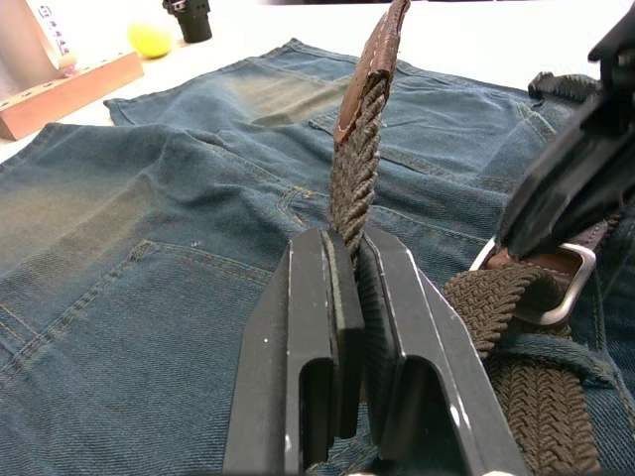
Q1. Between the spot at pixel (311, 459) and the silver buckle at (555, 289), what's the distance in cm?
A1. 12.9

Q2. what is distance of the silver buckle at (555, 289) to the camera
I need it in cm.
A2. 14.9

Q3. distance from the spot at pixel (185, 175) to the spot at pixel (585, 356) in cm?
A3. 26.2

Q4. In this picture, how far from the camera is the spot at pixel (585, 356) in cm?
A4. 14.0

